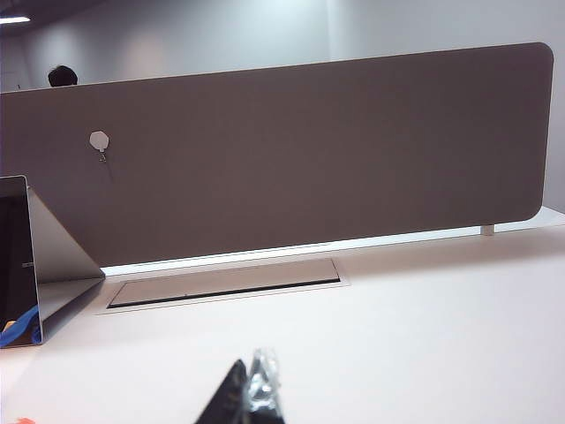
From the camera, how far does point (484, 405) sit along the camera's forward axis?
37.0 cm

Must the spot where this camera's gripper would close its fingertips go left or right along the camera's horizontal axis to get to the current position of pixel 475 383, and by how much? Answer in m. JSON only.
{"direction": "right", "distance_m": 0.194}

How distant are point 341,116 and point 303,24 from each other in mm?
3162

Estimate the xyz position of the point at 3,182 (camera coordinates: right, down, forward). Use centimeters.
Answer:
(-38.7, -3.9, 54.9)

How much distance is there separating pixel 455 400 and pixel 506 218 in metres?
0.501

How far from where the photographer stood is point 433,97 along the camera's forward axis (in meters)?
0.697

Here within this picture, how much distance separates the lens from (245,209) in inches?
29.01

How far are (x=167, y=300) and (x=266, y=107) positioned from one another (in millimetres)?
358

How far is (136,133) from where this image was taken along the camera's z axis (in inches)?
26.98

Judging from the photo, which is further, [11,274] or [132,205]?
[132,205]

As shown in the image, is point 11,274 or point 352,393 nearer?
point 352,393

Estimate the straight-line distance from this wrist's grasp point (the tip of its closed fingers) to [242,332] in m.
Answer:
0.453

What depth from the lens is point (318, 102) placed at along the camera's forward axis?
0.688 metres

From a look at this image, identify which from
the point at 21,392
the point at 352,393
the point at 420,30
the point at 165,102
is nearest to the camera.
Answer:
the point at 352,393

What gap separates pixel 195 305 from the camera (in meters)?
0.613

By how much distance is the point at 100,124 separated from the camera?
2.222 feet

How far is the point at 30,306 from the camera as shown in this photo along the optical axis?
550 mm

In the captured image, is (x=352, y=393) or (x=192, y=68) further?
(x=192, y=68)

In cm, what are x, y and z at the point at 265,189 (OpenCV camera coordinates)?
(-4.1, -3.9, 72.8)

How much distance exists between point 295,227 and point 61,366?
422mm

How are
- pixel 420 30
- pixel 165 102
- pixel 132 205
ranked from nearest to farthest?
1. pixel 165 102
2. pixel 132 205
3. pixel 420 30

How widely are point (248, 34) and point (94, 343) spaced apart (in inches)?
136.82

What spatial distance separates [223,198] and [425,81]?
1.327ft

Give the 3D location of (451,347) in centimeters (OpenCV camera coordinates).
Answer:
(18.5, 15.5, 45.6)

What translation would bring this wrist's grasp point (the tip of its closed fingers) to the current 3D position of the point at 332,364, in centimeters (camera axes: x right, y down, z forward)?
(5.9, 13.4, 35.2)

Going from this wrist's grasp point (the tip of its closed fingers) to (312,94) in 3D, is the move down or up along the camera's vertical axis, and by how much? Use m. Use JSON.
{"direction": "up", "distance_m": 0.234}

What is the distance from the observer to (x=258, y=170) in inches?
28.22
